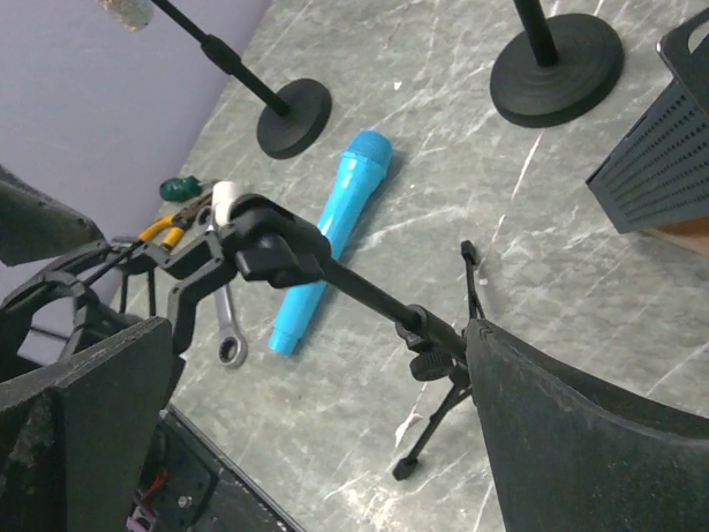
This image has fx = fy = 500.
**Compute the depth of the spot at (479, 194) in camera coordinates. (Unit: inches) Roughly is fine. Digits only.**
18

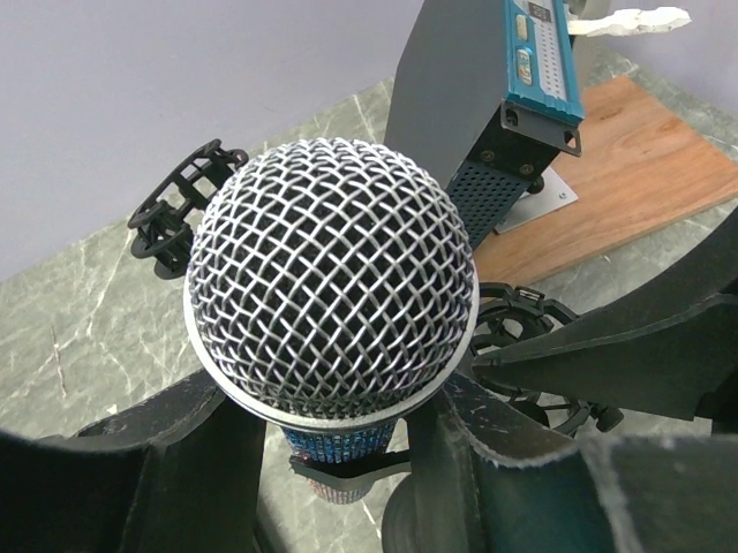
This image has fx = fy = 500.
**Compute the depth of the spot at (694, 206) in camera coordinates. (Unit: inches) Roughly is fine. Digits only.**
21

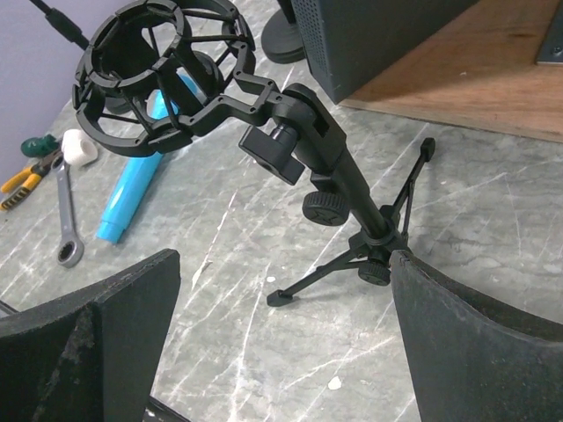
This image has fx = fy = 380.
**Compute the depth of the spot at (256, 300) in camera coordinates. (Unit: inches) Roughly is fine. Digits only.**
14

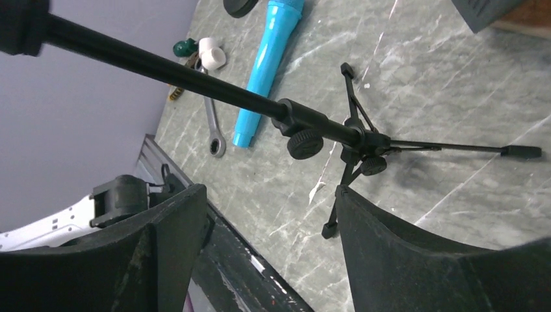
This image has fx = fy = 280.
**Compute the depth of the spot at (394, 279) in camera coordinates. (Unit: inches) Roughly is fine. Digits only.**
3

